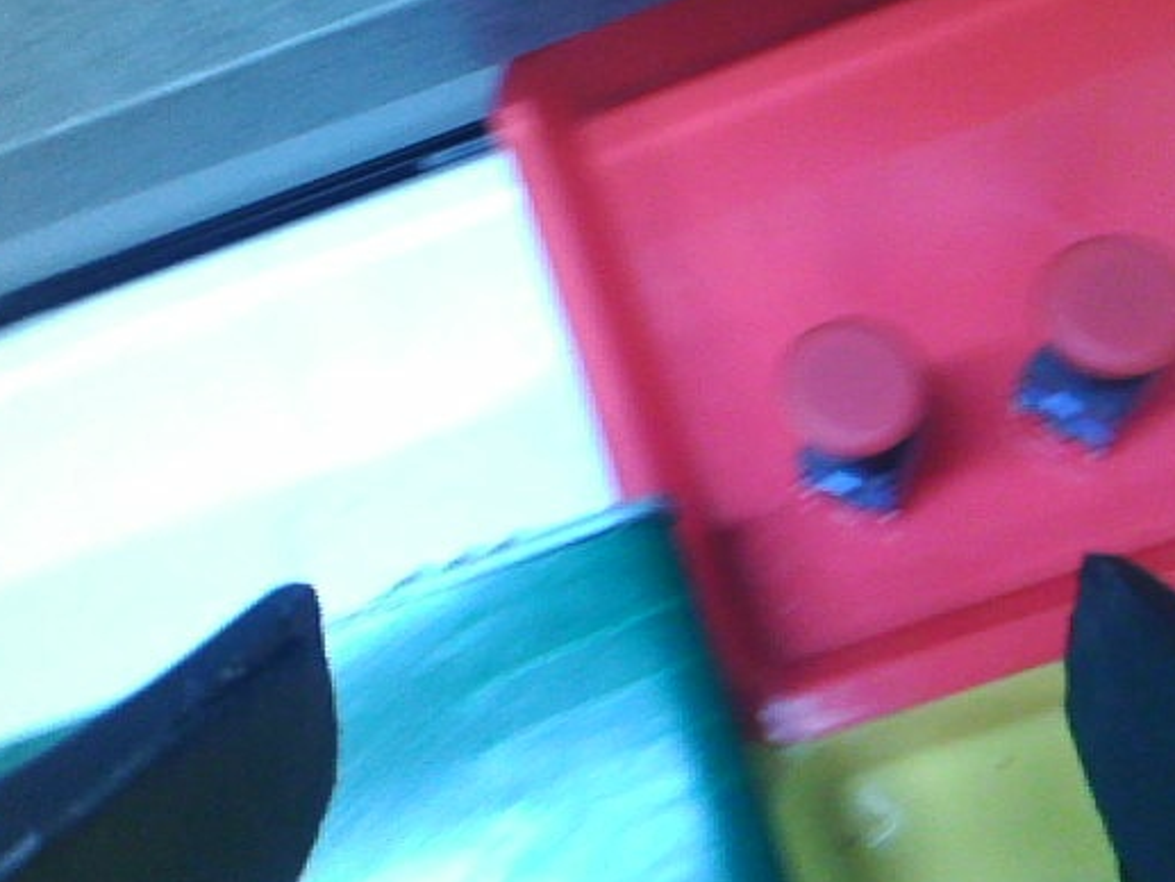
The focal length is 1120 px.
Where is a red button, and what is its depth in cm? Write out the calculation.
Location: (855, 394)
Edges: (782, 387), (923, 387)
Size in the image = 923 - 782 = 141 px
True size ~ 3.5 cm
Depth = focal length * true size / size in the image = 1120 * 3.5 / 141 = 27.8 cm
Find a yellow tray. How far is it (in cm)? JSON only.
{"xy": [946, 810], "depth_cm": 31.7}
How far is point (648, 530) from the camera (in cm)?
29.1
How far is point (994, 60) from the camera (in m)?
0.393
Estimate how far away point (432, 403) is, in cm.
39.0
